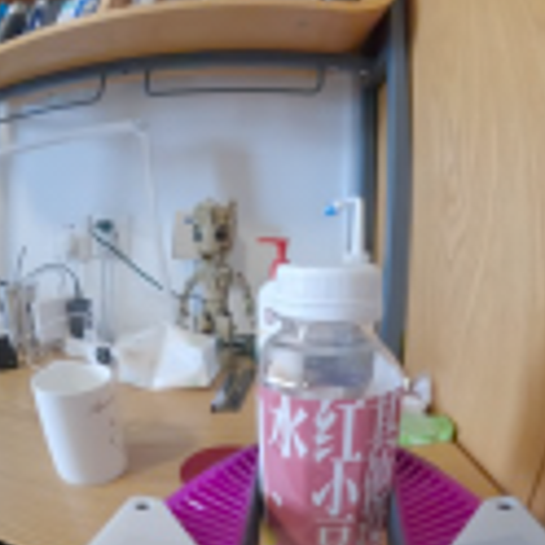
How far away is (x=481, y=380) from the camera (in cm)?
30.8

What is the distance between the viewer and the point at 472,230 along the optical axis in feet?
1.102

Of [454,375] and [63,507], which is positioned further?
[454,375]

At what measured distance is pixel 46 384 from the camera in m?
0.282

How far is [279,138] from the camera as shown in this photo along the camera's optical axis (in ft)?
2.244

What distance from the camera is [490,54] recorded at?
27.4 cm

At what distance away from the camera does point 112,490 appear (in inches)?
10.33

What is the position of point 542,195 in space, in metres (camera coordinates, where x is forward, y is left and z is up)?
(0.228, -0.196, 0.060)

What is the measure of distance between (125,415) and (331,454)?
0.371m

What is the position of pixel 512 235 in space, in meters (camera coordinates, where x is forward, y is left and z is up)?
(0.269, -0.193, 0.033)

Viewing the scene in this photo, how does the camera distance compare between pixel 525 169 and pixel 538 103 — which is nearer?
pixel 538 103

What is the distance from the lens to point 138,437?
1.169ft

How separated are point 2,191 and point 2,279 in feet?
0.626

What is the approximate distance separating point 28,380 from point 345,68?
2.256 feet

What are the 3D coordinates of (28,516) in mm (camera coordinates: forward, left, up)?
(201, 198, -181)

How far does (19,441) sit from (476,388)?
0.468 meters

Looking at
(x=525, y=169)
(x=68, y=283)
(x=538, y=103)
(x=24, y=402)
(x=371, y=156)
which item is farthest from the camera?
(x=68, y=283)

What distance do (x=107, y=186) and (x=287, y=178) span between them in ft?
1.131

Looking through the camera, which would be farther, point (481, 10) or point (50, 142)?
point (50, 142)

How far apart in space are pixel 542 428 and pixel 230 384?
0.385 meters

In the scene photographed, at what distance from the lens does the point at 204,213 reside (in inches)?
21.17

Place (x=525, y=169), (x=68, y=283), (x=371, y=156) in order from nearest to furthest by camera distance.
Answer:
(x=525, y=169) < (x=371, y=156) < (x=68, y=283)

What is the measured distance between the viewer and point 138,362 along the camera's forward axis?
1.575ft
